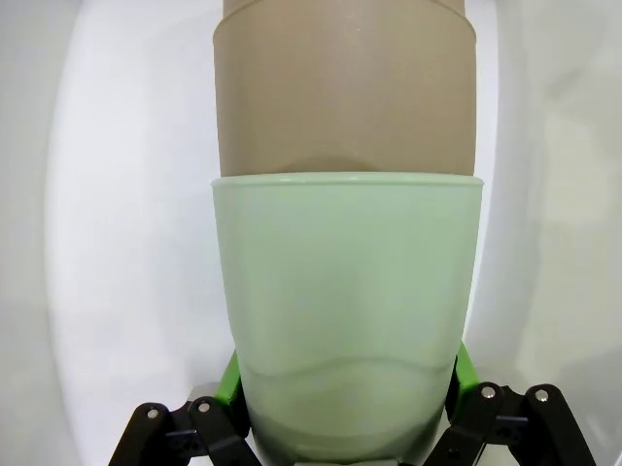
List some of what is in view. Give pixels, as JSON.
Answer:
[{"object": "mint-green cup", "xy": [345, 291]}, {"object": "tan cup", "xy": [345, 88]}]

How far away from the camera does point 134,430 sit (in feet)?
0.266

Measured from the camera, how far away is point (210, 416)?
0.300 feet

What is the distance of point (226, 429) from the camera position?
8.7 cm

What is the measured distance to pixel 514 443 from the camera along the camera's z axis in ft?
0.282

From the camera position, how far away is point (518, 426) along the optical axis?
83mm
